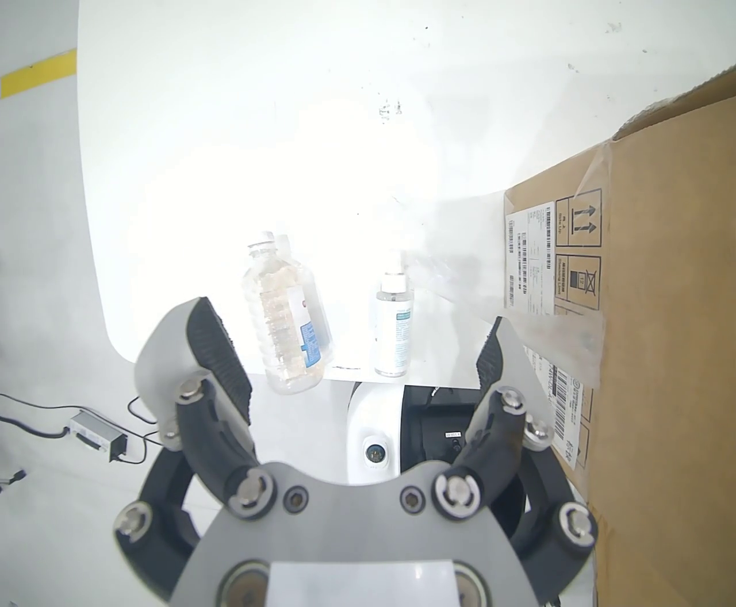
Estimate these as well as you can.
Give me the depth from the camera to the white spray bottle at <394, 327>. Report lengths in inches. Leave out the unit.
11.8
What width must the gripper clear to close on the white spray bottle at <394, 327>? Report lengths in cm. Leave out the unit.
4.1
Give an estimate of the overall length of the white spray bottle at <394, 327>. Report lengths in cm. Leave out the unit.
14.3
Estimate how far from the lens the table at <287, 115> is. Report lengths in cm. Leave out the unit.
30.4
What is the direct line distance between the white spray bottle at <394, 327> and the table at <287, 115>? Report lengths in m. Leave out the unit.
0.268
